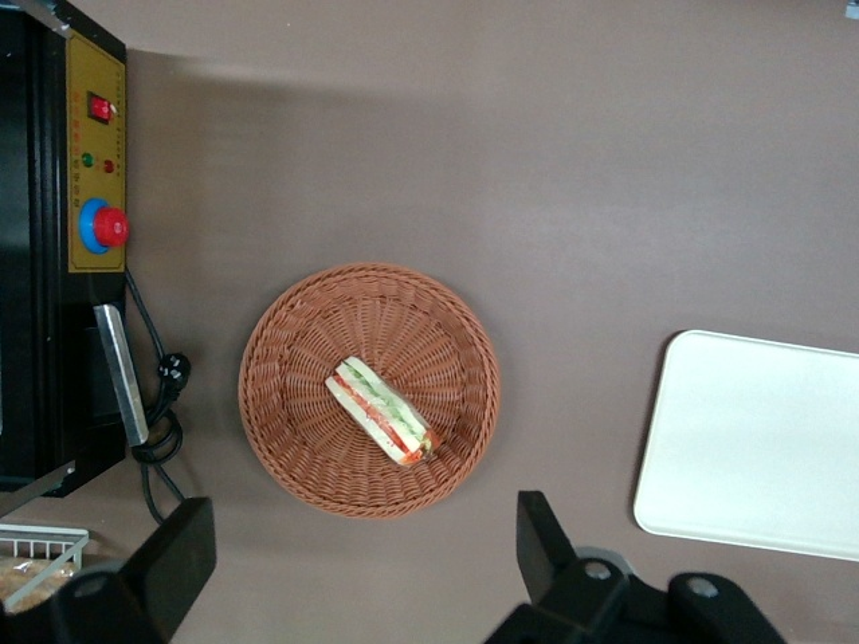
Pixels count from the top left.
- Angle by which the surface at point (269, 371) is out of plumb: 36 degrees
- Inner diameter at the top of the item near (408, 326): 28 centimeters
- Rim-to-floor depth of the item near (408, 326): 5 centimeters
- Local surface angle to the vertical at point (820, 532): 90 degrees
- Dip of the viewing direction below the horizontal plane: 85 degrees
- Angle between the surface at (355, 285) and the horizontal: 51 degrees
